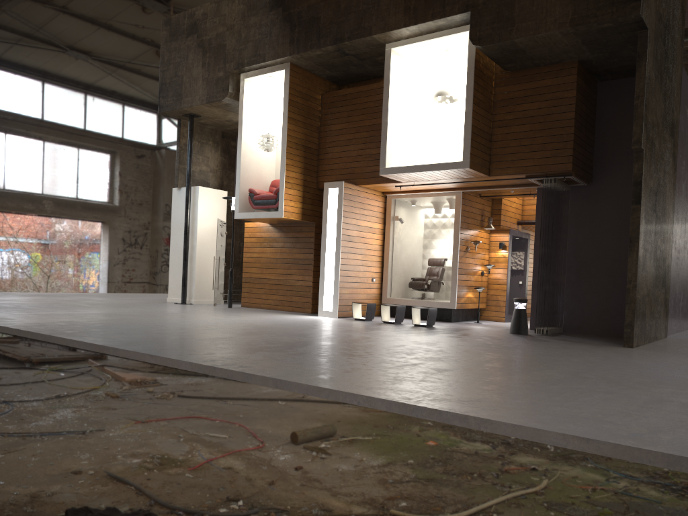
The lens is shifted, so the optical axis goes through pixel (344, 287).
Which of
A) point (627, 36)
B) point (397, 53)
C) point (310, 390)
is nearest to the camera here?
point (310, 390)

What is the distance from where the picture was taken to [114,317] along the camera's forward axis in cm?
1087

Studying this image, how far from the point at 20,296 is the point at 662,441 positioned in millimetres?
16304

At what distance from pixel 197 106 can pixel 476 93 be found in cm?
738

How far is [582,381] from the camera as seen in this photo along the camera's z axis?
5.94 meters

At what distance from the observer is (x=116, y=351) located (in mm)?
6822

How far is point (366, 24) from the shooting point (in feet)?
39.1

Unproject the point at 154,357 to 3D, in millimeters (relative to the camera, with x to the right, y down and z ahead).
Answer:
(-2031, 752, 6389)

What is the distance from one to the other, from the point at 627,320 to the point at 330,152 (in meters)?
7.70

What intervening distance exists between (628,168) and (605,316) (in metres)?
2.90

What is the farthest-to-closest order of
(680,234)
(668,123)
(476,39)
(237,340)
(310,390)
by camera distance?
(680,234)
(668,123)
(476,39)
(237,340)
(310,390)

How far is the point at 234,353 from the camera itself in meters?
6.86

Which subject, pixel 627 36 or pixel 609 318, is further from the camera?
pixel 609 318

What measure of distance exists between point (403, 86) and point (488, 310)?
5.90 m

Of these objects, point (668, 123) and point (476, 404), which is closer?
point (476, 404)

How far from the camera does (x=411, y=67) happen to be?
42.0ft

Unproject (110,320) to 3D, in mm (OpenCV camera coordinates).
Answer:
(-4038, 560, 10292)

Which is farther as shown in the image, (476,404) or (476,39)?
(476,39)

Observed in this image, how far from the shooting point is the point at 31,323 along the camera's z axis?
911cm

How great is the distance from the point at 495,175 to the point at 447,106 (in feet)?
8.05

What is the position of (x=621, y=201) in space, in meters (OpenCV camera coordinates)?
(5.44, -1.68, 11.65)

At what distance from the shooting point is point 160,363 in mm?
6332

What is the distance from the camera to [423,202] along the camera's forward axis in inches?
595
